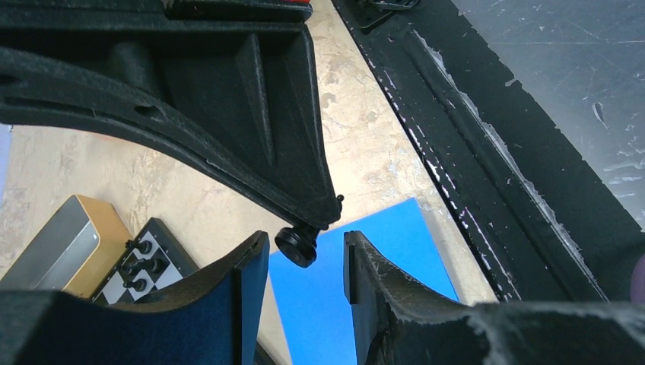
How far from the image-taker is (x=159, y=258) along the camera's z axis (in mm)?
394

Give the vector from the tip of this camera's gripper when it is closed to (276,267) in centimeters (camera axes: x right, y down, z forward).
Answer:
(-4.3, 5.7, 17.9)

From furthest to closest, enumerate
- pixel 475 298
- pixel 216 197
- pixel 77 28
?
pixel 216 197
pixel 475 298
pixel 77 28

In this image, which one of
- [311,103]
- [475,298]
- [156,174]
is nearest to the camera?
[311,103]

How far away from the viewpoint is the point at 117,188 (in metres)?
0.493

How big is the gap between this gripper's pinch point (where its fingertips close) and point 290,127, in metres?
0.052

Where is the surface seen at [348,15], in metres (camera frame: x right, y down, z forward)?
(0.028, -0.222, 0.425)

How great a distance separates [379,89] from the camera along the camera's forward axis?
37.5 cm

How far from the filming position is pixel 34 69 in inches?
3.08

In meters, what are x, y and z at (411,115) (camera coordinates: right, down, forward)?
(0.088, -0.073, 0.345)

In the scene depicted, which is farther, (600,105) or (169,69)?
(600,105)

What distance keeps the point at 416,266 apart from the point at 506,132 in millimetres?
148

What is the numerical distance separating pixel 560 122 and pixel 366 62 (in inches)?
8.41

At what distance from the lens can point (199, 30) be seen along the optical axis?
0.326 feet

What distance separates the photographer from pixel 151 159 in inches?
19.11

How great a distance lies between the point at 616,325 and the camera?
0.104 ft

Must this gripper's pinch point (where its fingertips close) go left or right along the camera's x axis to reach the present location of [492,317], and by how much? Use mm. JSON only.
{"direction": "right", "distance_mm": 24}

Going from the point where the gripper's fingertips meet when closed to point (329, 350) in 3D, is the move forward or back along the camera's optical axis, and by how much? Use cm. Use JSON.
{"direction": "forward", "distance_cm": 14.2}

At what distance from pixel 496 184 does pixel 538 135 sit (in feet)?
0.183

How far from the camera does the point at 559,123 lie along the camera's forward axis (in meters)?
0.282

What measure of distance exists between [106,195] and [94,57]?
1.613 ft

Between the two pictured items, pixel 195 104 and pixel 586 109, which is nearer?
pixel 195 104

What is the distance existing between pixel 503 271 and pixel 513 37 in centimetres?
23.0

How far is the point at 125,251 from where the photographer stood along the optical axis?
0.420 m

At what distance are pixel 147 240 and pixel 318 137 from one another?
1.205ft

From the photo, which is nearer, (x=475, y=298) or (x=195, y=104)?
(x=195, y=104)

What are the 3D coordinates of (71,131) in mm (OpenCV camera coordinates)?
(-473, -101, 598)
